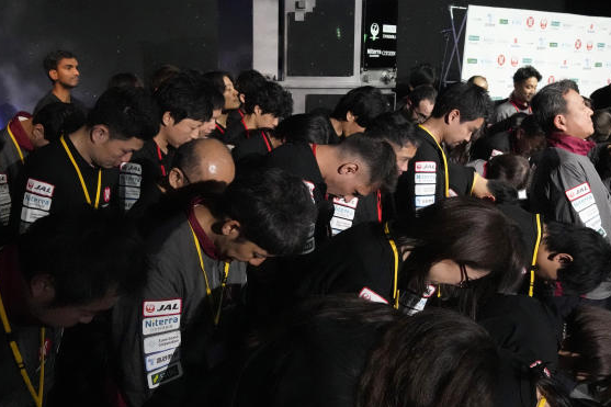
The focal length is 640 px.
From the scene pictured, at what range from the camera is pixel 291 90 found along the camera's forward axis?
4.79 m

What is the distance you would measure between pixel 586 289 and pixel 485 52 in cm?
534

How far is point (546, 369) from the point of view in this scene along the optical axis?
163 centimetres

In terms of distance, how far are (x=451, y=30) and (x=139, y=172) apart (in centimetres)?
506

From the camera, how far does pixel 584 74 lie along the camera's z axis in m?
7.52

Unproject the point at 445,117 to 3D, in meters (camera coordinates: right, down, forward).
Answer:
(0.69, -0.42, 3.13)

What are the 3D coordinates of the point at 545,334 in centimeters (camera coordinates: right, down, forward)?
(69, 38, 180)

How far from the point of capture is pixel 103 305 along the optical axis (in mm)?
1380

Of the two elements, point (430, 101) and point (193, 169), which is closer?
point (193, 169)

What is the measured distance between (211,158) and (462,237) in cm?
94

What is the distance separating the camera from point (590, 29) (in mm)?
7473

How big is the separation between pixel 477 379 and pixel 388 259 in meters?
0.88

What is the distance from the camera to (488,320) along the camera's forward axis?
1826 mm

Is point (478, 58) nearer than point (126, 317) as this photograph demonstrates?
No

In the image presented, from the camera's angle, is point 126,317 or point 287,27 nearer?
point 126,317

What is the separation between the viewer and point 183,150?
90.7 inches

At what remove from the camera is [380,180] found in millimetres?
2531

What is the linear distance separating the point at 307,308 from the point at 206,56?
5494 millimetres

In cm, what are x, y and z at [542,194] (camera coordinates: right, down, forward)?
(104, -4, 275)

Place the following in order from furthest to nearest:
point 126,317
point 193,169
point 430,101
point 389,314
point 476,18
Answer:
point 476,18, point 430,101, point 193,169, point 126,317, point 389,314

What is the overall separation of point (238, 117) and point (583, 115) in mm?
2498

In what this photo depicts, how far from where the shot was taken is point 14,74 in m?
5.58

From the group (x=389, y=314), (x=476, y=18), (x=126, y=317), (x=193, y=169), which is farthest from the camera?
(x=476, y=18)
